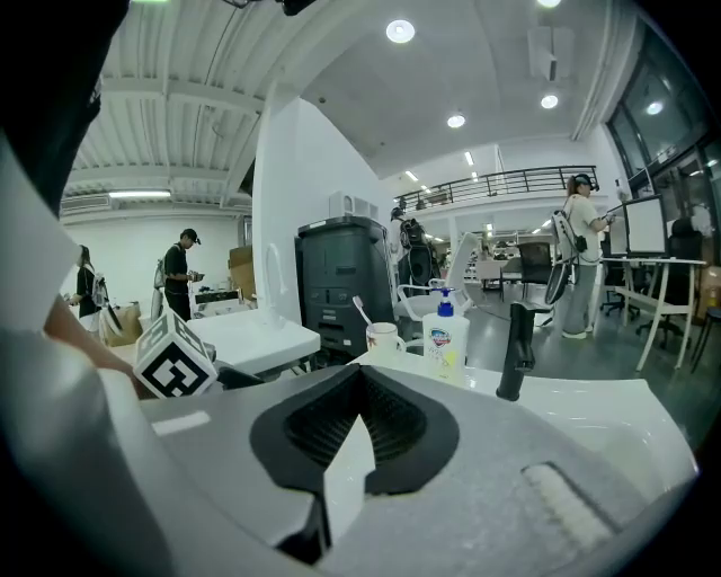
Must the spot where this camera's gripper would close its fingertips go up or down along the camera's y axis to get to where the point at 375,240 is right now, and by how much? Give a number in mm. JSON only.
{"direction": "up", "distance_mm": 336}

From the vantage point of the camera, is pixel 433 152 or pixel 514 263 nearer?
pixel 514 263

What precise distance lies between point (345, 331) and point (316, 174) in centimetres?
229.1

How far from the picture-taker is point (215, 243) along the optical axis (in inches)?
127.91

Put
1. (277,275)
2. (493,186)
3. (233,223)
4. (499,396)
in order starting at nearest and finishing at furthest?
(499,396) → (277,275) → (233,223) → (493,186)

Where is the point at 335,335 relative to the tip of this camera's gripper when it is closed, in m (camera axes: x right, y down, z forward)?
(-0.157, 0.271, 0.975)

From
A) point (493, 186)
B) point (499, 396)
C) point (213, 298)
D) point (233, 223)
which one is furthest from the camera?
point (493, 186)

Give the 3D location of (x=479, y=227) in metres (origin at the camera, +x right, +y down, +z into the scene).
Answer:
(3.899, -1.920, 4.771)

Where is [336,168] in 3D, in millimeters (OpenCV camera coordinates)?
(-393, -1924, 2469)

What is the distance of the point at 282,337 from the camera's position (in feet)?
1.803

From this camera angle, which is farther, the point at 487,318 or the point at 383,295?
the point at 487,318

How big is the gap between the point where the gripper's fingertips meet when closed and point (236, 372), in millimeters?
248

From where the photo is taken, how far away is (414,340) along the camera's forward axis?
48.49 inches

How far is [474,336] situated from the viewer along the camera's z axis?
1521 mm

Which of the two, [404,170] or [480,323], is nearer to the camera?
[480,323]

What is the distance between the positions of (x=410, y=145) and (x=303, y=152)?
15.697 feet

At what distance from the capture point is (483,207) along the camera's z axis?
13.964 feet

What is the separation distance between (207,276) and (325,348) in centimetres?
382.5

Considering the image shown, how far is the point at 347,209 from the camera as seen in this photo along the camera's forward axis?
7.950ft

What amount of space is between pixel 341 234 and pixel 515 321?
933mm

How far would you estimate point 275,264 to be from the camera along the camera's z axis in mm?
1028

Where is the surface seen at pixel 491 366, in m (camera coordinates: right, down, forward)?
(0.973, 0.601, 1.010)

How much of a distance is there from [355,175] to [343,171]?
0.318 metres

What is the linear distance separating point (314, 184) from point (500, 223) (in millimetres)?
5408

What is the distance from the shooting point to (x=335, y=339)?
1085 mm

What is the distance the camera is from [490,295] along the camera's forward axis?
2.979 metres

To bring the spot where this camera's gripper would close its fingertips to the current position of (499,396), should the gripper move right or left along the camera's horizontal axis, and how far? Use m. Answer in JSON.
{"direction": "right", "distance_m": 0.263}
